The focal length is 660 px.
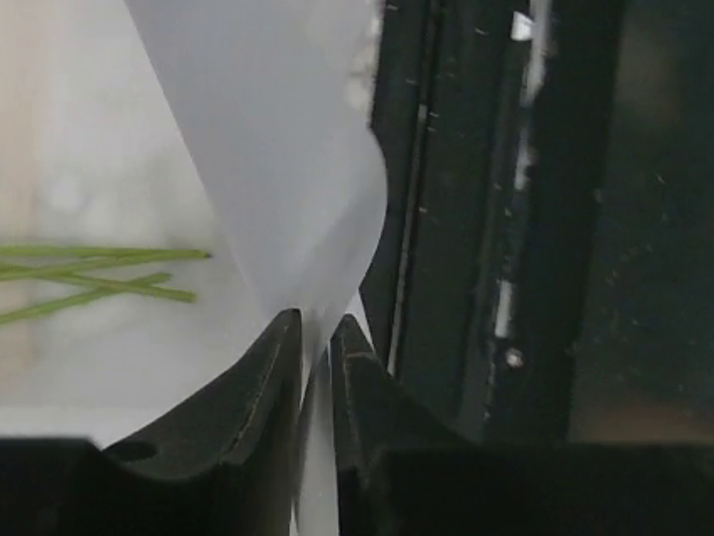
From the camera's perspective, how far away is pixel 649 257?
0.447 metres

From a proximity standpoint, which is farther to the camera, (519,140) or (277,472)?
(519,140)

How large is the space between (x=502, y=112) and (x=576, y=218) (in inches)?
3.37

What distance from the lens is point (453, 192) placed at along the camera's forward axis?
0.400 meters

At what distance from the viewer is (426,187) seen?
1.295 feet

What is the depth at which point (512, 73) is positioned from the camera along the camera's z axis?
39.8cm

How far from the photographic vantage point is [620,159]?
1.407 ft

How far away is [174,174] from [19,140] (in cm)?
7.7

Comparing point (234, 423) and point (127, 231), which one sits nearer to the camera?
point (234, 423)

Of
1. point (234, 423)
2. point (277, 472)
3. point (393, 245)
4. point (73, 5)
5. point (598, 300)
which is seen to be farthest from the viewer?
point (598, 300)

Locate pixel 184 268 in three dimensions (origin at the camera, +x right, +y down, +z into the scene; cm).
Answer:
(-9.4, 0.0, 35.8)

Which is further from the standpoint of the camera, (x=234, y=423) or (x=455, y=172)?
(x=455, y=172)

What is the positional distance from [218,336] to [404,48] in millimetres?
196

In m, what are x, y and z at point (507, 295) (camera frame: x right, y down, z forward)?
(0.095, 0.017, 0.418)

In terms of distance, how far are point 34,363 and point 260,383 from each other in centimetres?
28.7

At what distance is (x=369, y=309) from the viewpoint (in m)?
0.396

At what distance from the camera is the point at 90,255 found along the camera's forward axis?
1.115ft

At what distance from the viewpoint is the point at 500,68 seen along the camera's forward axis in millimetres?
396

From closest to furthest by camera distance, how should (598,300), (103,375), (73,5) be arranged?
(73,5)
(103,375)
(598,300)

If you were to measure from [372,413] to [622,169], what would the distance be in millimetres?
391

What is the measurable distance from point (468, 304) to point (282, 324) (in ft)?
0.954

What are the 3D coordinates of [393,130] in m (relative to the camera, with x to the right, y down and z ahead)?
(0.021, -0.080, 0.384)

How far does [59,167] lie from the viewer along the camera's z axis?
33.0cm
